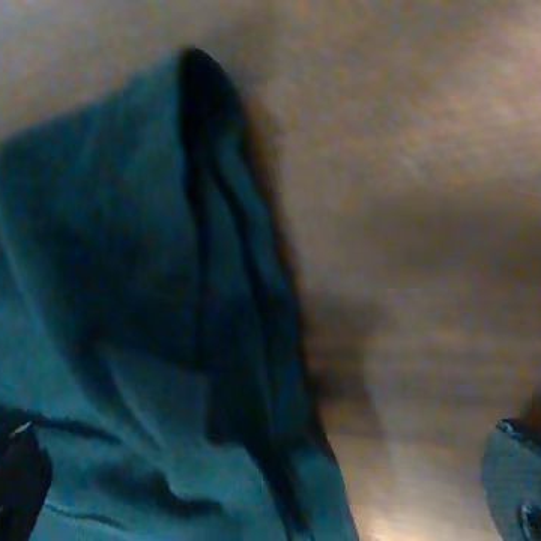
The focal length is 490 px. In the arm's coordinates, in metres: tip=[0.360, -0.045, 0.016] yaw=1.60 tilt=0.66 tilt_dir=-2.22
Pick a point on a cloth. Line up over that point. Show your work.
Cloth: pixel (65, 301)
Where the gripper would land: (319, 410)
Error right in the picture ~ -0.071 m
Error up in the picture ~ 0.024 m
Picture right, in the arm's axes = (cos(yaw), sin(yaw)) = (cos(1.60), sin(1.60)) = (-0.029, 1.000)
Picture up, in the arm's axes = (-sin(yaw), cos(yaw)) = (-1.000, -0.029)
Move = error right * picture right + error up * picture up = -0.071 * (-0.029, 1.000) + 0.024 * (-1.000, -0.029) = (-0.022, -0.072) m
Goal = tip + move = (0.360, -0.045) + (-0.022, -0.072) = (0.338, -0.117) m
Length of the move = sqrt((-0.022)**2 + (-0.072)**2) = 0.075 m
Lined up before moving (within 0.02 m)? 0.075 >= 0.02, so no
